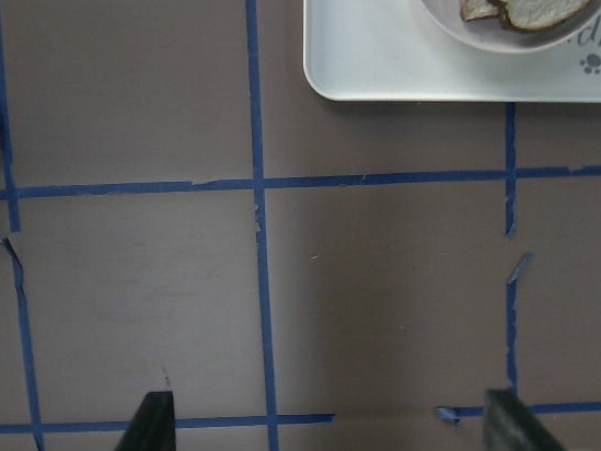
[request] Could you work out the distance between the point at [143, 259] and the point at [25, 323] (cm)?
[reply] 14.0 centimeters.
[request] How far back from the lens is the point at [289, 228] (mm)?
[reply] 496 millimeters.
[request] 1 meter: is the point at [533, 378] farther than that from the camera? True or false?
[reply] False.
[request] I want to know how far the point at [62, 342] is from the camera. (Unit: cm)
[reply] 51.1 centimeters.
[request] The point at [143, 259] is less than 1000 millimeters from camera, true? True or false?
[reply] True.
